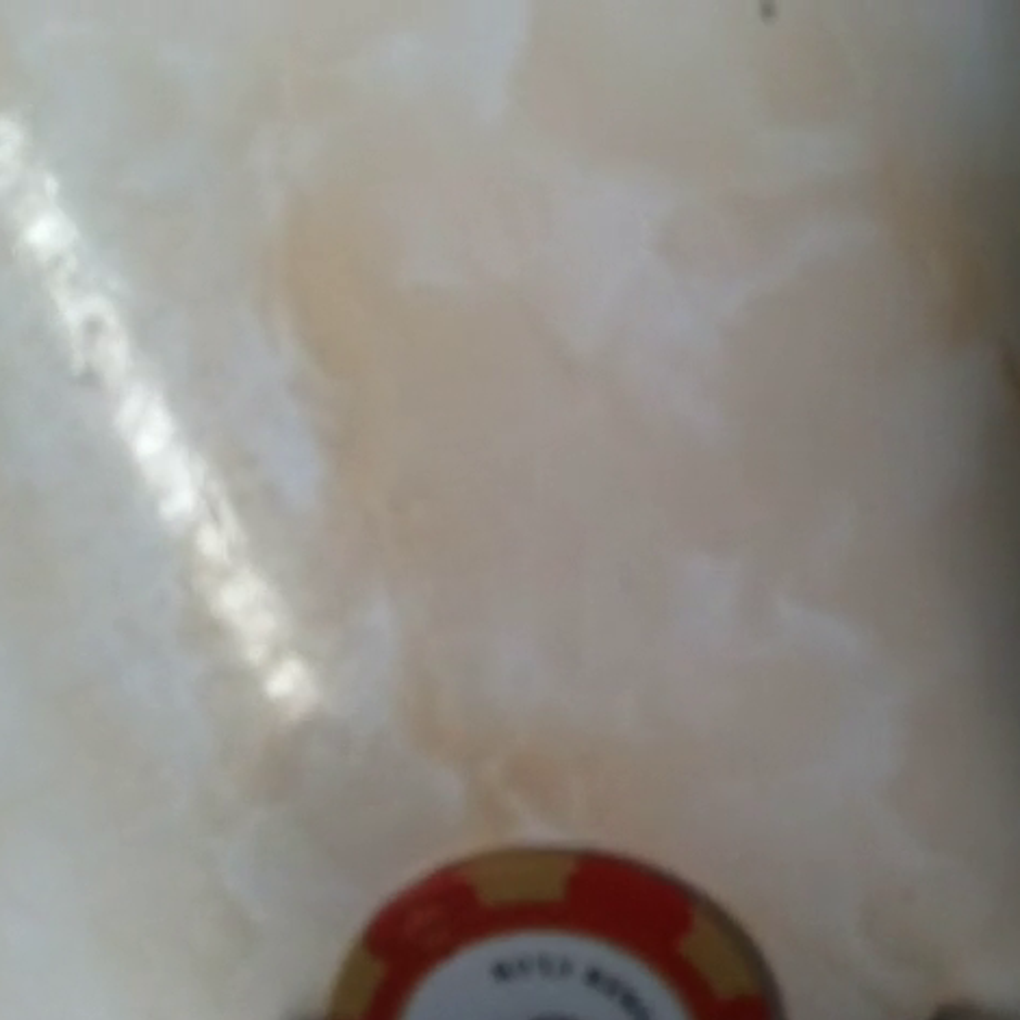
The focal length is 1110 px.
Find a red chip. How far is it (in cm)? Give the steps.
Pixel: (521, 945)
Opposite edges: (357, 945), (751, 945)
Span in the image = 751 − 357 = 394 px
Actual span ≈ 3.5 cm
Distance from the camera = focal length × actual span ÷ span in the image = 1110 × 3.5 ÷ 394 = 9.9 cm
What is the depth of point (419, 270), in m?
0.09
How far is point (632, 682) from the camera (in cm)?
9.0
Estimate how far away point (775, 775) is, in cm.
9.1
